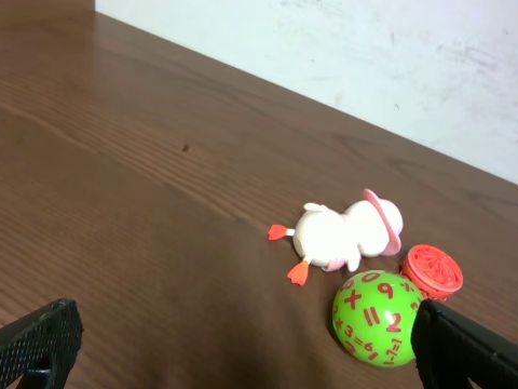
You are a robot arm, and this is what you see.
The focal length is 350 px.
Input: Trimming one side off the image so that the ball stays in, which side goes, the left or right? Format: JSON
Output: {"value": "left"}
Input: When laying out callouts, which side of the orange spoked round toy, left or right, is nearer the gripper? Format: JSON
Output: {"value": "left"}
